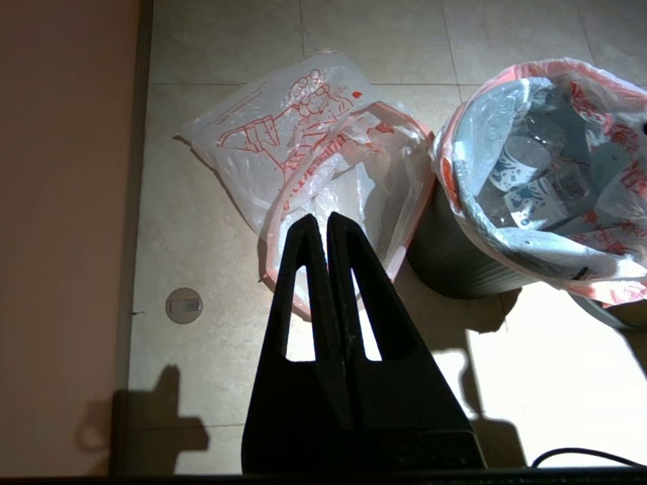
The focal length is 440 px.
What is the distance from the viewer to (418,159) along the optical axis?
0.664 metres

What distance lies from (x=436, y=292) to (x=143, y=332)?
49.6 centimetres

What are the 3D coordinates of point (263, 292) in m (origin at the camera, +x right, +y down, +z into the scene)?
(-0.106, 0.085, 0.761)

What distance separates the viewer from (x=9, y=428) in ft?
1.180

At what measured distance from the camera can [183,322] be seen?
719 mm

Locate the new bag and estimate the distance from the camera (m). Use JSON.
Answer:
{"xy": [311, 155], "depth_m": 0.776}

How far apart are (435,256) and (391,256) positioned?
0.212ft

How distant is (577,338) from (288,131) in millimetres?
612

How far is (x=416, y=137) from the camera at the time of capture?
662mm

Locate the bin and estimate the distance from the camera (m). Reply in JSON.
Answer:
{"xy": [452, 269], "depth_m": 0.671}

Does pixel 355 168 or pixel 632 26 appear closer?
pixel 355 168

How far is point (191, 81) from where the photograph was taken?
91.6cm

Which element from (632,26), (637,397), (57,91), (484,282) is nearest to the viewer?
(57,91)

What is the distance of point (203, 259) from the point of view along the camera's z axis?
76.7cm

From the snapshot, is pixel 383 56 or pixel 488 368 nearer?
pixel 488 368

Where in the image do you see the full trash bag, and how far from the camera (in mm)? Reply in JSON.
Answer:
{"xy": [560, 195], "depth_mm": 632}

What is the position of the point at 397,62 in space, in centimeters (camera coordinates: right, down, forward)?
(16.4, -40.6, 103.0)

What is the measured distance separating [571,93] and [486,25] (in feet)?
2.101

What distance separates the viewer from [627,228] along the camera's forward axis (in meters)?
0.567

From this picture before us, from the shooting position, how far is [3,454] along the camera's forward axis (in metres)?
0.350
